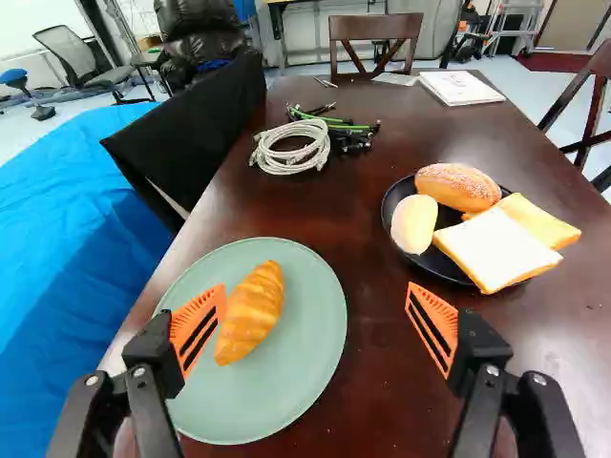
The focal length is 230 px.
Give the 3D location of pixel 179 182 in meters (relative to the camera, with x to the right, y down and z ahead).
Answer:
(-0.322, -0.135, 0.540)

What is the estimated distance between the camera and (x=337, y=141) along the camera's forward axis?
55.7 centimetres

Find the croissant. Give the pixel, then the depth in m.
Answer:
(250, 315), 0.270 m

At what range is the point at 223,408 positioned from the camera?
242 millimetres

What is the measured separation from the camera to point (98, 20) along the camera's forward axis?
2804 mm

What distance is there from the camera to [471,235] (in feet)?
1.091

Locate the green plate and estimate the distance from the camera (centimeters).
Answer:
[286,372], 26.0 centimeters

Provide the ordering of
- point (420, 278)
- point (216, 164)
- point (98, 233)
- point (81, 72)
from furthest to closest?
point (81, 72) > point (98, 233) > point (216, 164) > point (420, 278)

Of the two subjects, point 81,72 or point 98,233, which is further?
point 81,72

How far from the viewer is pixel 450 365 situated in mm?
120

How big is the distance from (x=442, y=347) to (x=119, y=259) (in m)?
1.048

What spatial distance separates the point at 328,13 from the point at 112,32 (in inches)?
119.60

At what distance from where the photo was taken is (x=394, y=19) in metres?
0.907

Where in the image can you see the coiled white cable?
[263, 156]

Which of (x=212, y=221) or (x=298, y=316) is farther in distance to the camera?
(x=212, y=221)

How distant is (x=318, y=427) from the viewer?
23.4 centimetres

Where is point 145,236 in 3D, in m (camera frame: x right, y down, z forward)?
(-0.687, -0.012, 0.916)

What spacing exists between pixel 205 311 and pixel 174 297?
8.53 inches

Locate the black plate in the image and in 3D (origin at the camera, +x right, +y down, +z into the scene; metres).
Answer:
(434, 263), at (0.178, 0.037, 0.337)

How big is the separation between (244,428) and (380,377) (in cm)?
15.3

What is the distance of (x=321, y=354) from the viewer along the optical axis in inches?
10.51
